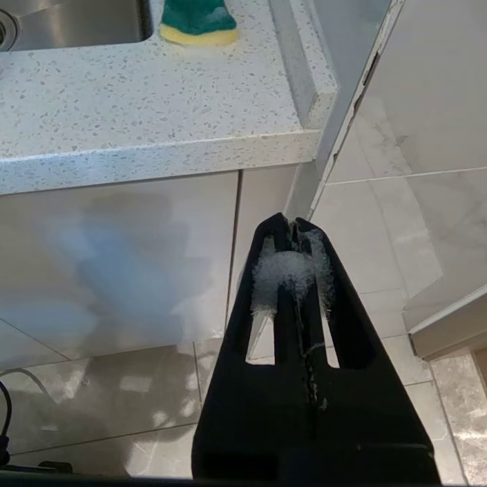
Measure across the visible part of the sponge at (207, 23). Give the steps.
Real size ≈ 5.4 cm
Edges: (160, 23), (235, 23)
Size in the image = 235 - 160 = 75 px
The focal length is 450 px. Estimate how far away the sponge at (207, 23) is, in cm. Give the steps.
Depth = focal length · real size / size in the image = 450 · 5.4 / 75 = 32.4 cm
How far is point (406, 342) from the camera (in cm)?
100.1
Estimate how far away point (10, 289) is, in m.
0.52
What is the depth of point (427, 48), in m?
0.23
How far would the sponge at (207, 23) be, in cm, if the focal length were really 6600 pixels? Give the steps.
Depth = focal length · real size / size in the image = 6600 · 5.4 / 75 = 475.2 cm
